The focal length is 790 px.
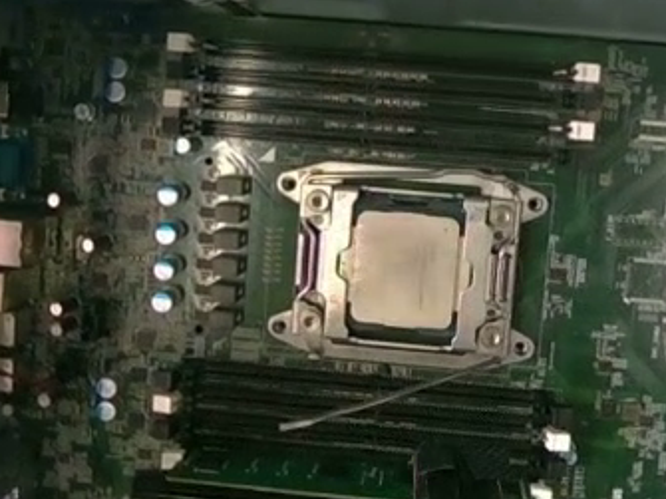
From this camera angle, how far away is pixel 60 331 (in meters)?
0.319

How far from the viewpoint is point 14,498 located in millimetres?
328

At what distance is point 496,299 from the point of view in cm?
29.9

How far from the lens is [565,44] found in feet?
0.934

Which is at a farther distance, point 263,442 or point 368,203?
point 263,442

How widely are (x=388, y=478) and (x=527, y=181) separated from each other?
12.7cm

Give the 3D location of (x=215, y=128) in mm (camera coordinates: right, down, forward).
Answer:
(-45, -47, 307)

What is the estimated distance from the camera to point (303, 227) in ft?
1.004

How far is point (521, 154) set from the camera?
0.291 metres

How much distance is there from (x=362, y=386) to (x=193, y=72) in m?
0.137

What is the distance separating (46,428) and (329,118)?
0.172 metres

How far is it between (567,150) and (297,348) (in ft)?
0.428

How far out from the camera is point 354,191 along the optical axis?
300 millimetres

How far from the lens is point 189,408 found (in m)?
0.321

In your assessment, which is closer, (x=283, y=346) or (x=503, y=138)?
(x=503, y=138)

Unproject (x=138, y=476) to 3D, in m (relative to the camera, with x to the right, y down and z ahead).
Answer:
(-0.077, 0.090, 0.332)
